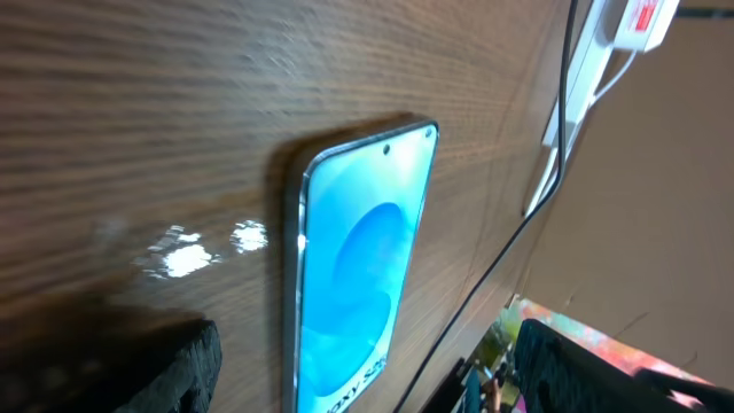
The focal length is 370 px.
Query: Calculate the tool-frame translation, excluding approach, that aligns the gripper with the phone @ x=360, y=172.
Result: It's 0.1 cm left and 3.3 cm up.
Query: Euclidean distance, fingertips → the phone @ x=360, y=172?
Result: It's 4.7 cm.
